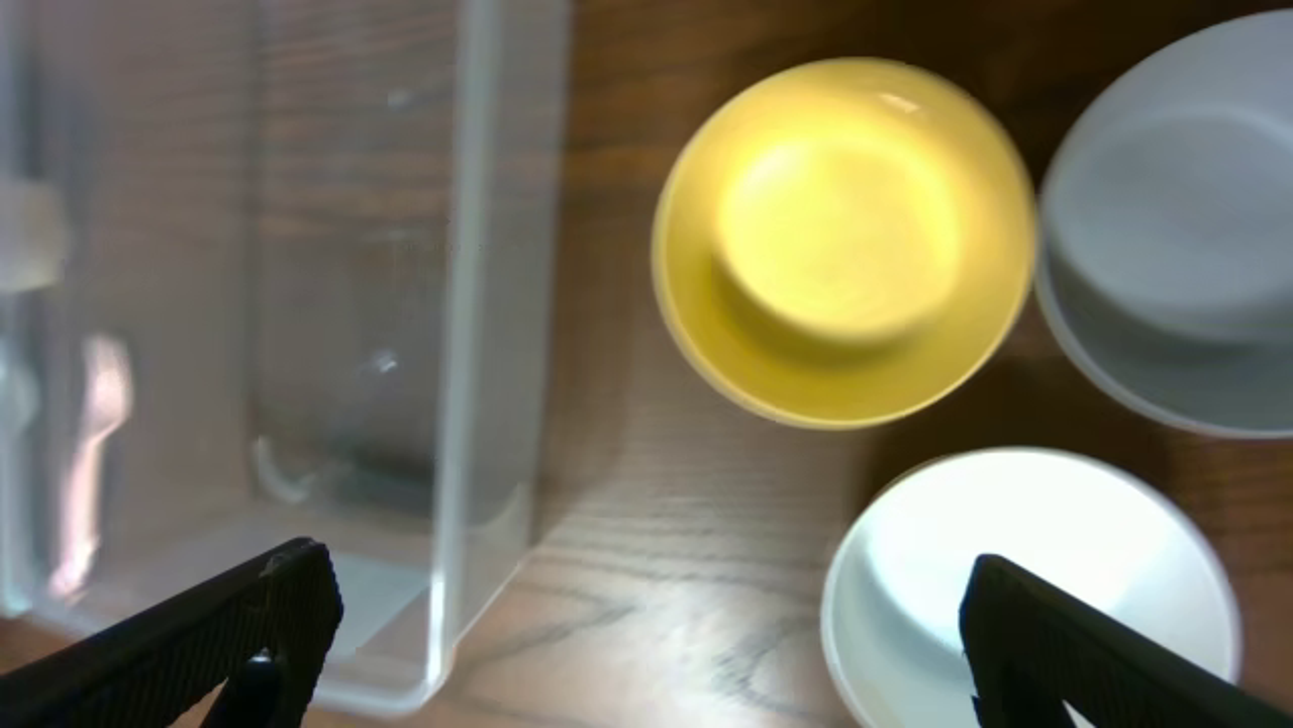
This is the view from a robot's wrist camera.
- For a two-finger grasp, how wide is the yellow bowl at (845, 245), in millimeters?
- That'd be about 121 millimeters.
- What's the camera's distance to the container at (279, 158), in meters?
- Maybe 0.315 meters.
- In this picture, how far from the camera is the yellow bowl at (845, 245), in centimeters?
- Around 25.3 centimeters.
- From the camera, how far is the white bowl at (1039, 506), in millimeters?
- About 243 millimeters.
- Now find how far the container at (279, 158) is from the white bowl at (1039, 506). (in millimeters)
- approx 365 millimeters
